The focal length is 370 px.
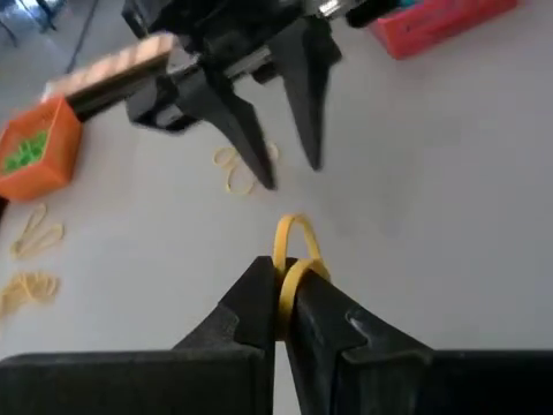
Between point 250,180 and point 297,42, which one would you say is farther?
point 250,180

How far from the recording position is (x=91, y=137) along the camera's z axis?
0.530m

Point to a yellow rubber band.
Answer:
(294, 240)

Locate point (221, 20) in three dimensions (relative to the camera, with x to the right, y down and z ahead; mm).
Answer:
(-32, -108, 214)

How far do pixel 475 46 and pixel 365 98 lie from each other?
11.1 cm

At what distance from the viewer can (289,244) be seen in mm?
322

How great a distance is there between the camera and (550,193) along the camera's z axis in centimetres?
27.8

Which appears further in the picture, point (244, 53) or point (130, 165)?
point (130, 165)

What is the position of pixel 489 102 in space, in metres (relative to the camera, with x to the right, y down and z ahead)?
(0.181, -0.090, 0.336)

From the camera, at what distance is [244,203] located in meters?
0.363

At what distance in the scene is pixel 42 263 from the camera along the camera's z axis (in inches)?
16.31

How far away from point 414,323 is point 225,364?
25.1 centimetres

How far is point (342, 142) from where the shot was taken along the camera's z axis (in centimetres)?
36.5

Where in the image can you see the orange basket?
(32, 150)

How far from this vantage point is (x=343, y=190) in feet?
1.096

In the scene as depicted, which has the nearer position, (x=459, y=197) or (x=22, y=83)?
(x=459, y=197)

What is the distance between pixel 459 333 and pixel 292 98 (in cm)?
18.1

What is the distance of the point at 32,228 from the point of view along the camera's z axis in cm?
45.7

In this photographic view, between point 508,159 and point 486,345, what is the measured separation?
0.476 ft
